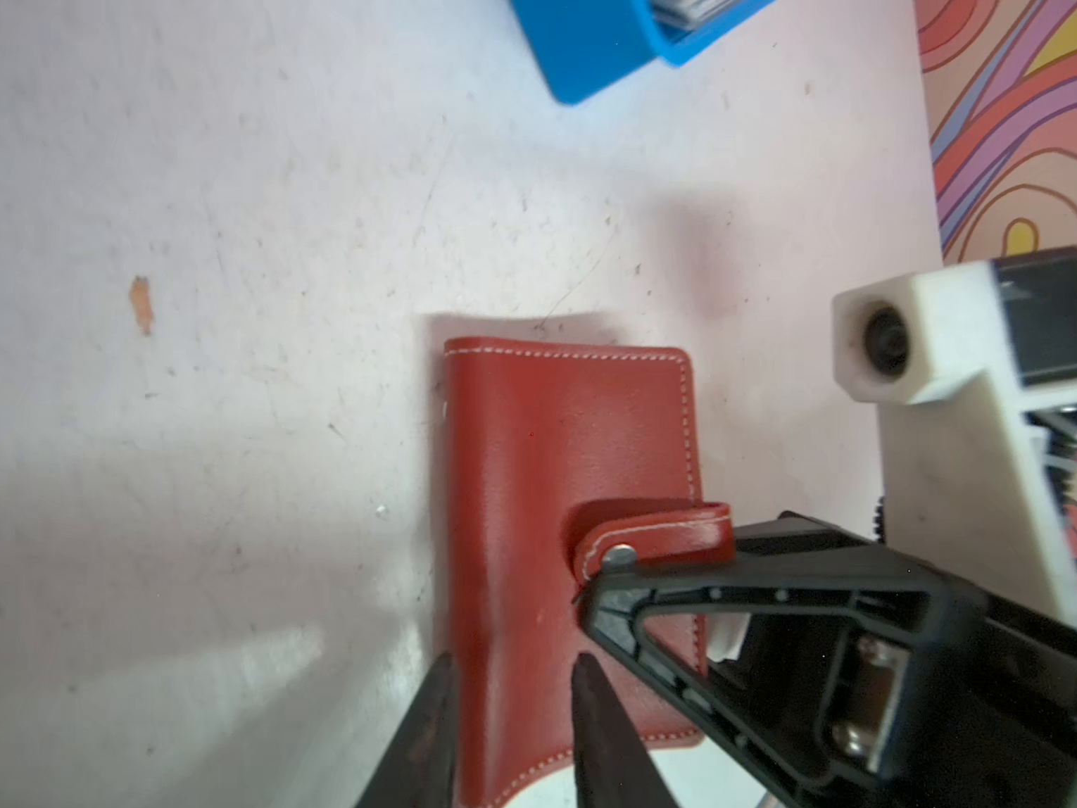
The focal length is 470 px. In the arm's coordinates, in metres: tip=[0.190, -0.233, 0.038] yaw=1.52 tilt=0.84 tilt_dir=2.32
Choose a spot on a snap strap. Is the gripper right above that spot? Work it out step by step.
Snap strap: pixel (661, 530)
Going straight down, the gripper lands at: (463, 659)
Offset right in the image ≈ 0.049 m
Offset up in the image ≈ 0.026 m
Image right, in the arm's axes = (cos(yaw), sin(yaw)) = (cos(1.52), sin(1.52)) = (0.051, 0.999)
Image up, in the arm's axes = (-sin(yaw), cos(yaw)) = (-0.999, 0.051)
Move = offset right × image right + offset up × image up = 0.049 × (0.051, 0.999) + 0.026 × (-0.999, 0.051) = (-0.023, 0.050) m
Target = tip + move = (0.190, -0.233) + (-0.023, 0.050) = (0.167, -0.183) m
Distance to move = √((-0.023)² + 0.050²) = 0.055 m
Lined up (within 0.02 m)? 0.055 ≥ 0.02, so no
